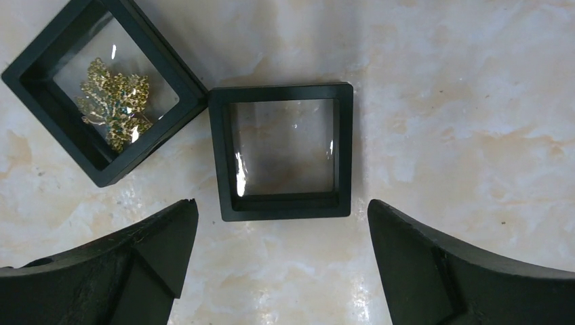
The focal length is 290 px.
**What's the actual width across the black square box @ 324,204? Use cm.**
roughly 7 cm

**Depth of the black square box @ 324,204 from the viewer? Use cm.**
roughly 16 cm

